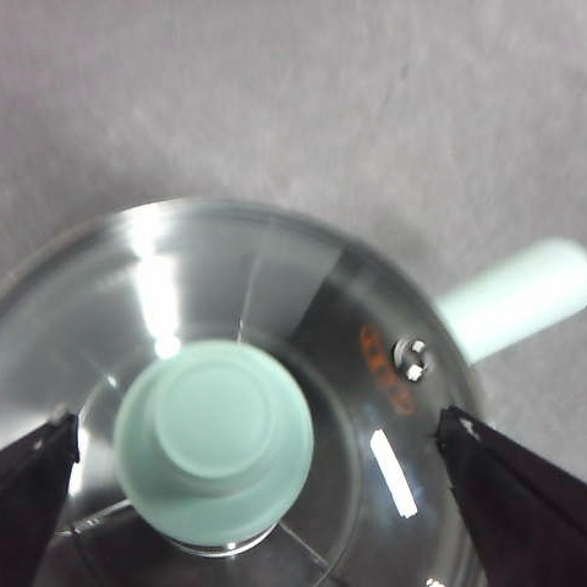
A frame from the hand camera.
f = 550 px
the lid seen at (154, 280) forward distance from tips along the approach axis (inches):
2.6
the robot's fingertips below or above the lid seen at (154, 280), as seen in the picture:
below
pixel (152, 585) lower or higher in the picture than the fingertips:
lower
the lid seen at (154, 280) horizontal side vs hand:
left
